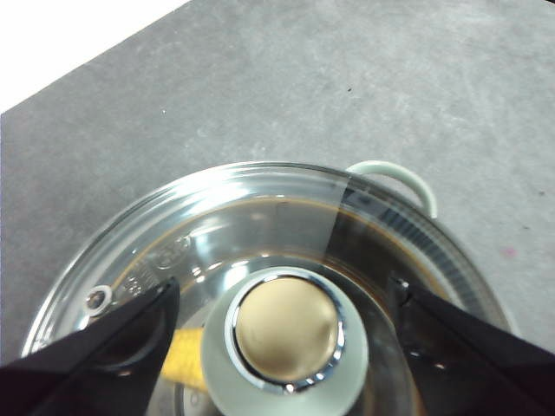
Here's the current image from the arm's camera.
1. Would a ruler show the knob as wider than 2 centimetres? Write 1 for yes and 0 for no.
1
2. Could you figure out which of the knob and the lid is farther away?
the lid
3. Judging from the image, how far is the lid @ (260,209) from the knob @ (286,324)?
12.1 centimetres
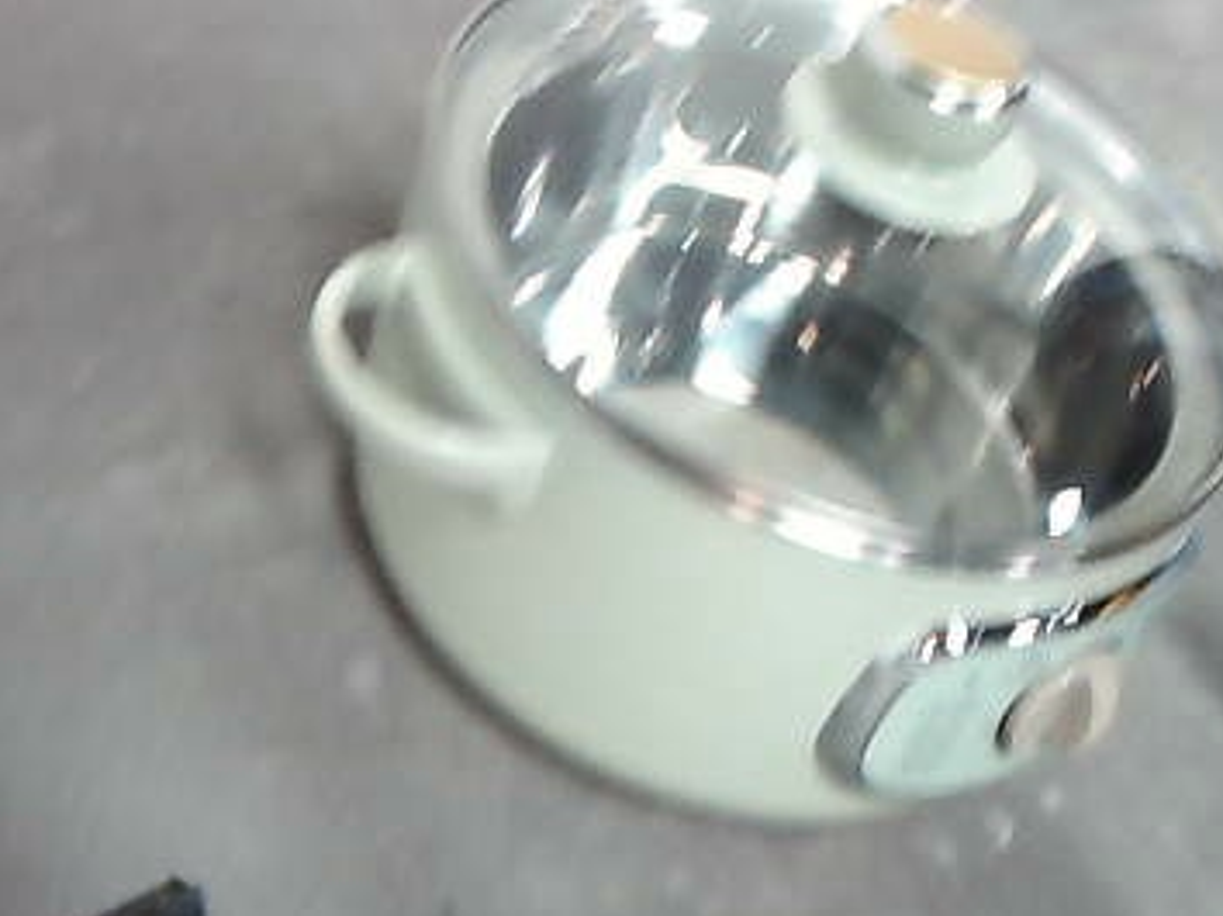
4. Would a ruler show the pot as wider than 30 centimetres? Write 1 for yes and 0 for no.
0
